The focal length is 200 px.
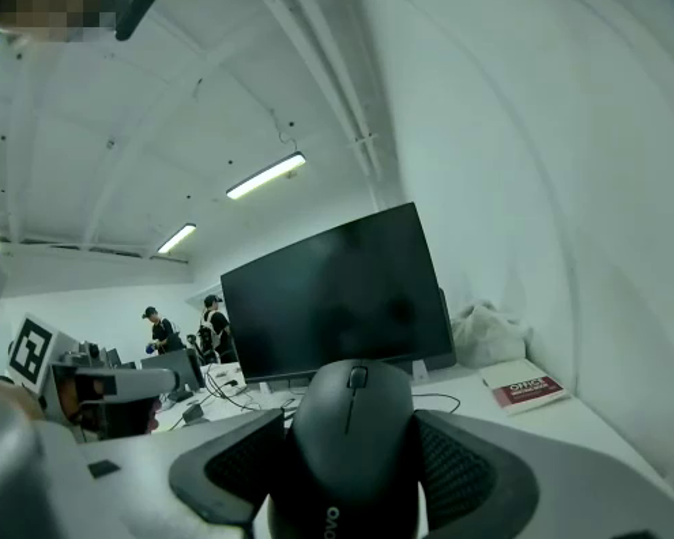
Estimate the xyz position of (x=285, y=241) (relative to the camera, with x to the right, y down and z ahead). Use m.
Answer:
(-0.890, -0.491, 3.552)

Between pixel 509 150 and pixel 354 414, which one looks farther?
pixel 509 150

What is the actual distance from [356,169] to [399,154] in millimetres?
978

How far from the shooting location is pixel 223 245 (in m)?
4.03

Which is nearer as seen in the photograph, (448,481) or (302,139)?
(448,481)

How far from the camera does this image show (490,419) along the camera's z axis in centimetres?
24.7

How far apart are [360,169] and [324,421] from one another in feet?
11.68

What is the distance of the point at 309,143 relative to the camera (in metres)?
2.69

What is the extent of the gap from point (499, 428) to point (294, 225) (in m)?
3.64

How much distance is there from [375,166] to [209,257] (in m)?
3.76

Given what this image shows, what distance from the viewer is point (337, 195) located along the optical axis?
10.842ft

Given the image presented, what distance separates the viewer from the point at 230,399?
0.68m

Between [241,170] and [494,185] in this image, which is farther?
[241,170]

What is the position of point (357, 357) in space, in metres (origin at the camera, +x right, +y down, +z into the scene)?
(0.048, 0.210, 0.460)

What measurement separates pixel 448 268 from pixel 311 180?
269.4cm

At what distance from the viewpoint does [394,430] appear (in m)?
0.08

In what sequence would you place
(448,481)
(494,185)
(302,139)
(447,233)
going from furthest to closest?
(302,139)
(447,233)
(494,185)
(448,481)

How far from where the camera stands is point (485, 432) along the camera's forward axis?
5.2cm

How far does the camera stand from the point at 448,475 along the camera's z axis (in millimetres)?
50

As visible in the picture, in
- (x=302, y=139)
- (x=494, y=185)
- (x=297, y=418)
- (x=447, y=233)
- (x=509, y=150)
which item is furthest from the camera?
(x=302, y=139)

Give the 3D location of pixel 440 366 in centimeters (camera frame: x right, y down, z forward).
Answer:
(29.1, 26.7, 49.2)

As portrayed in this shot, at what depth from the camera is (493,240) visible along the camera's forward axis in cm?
57.4

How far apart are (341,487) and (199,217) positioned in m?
4.42
